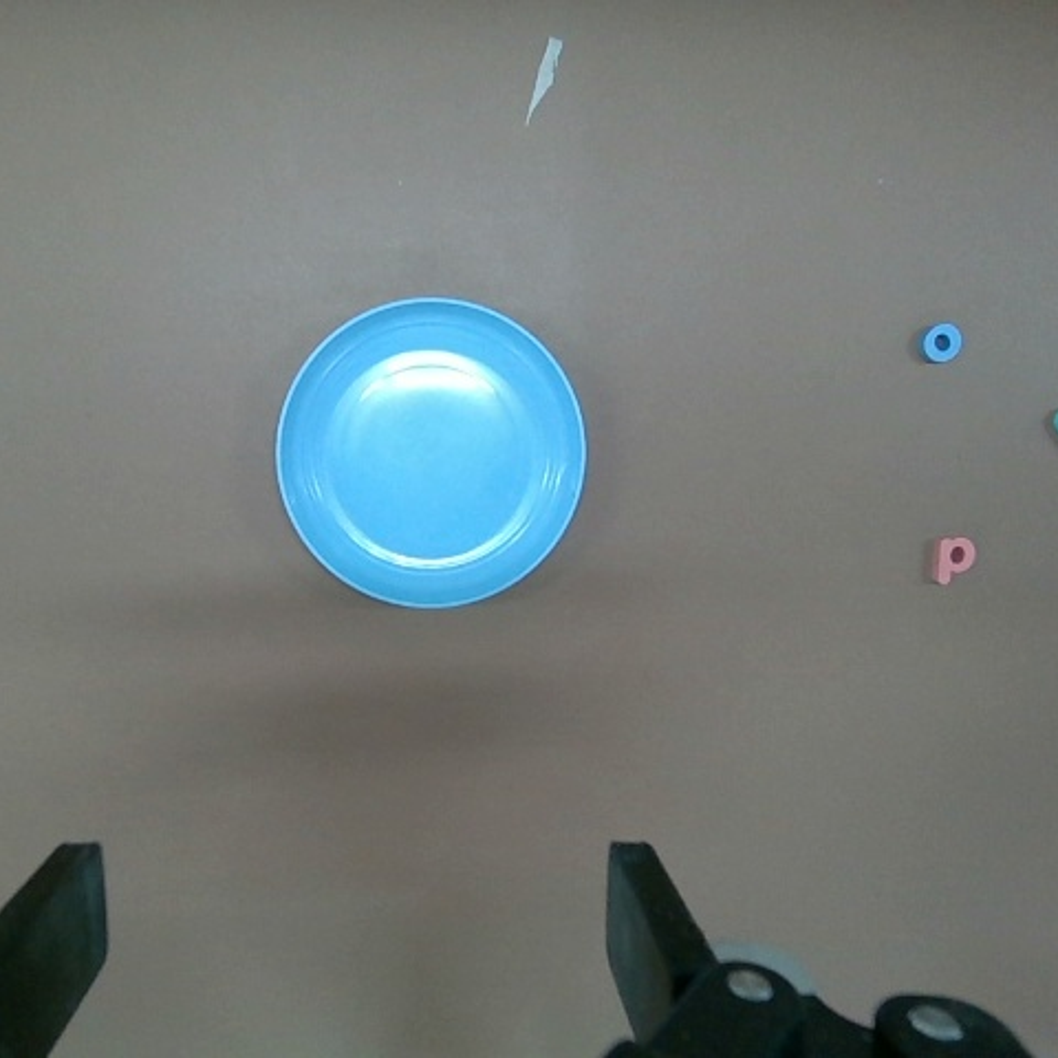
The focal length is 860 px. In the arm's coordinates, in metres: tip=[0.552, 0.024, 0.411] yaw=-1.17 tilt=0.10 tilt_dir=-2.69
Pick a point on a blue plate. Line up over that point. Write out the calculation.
Blue plate: at (433, 441)
Where the gripper would land: (393, 519)
Error right in the image ~ 0.027 m
Error up in the image ~ 0.051 m
Image right, in the arm's axes = (cos(yaw), sin(yaw)) = (cos(-1.17), sin(-1.17)) = (0.390, -0.921)
Image up, in the arm's axes = (-sin(yaw), cos(yaw)) = (0.921, 0.390)
Move = error right * image right + error up * image up = 0.027 * (0.390, -0.921) + 0.051 * (0.921, 0.390) = (0.058, -0.005) m
Target = tip + move = (0.552, 0.024) + (0.058, -0.005) = (0.610, 0.019) m
Distance to move = sqrt(0.058**2 + (-0.005)**2) = 0.058 m
Already lined up (within 0.02 m)? 0.058 >= 0.02, so no
